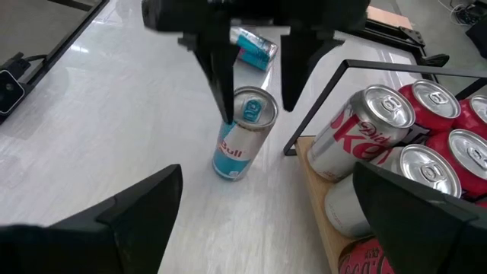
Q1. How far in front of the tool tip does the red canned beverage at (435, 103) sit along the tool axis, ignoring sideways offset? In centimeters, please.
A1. 15.8

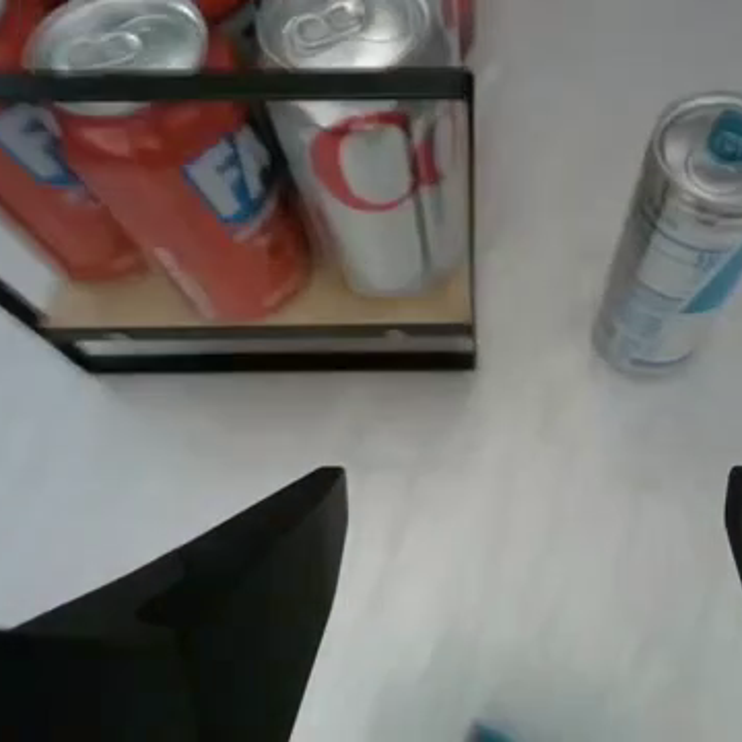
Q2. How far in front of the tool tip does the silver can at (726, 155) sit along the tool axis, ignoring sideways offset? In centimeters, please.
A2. 14.0

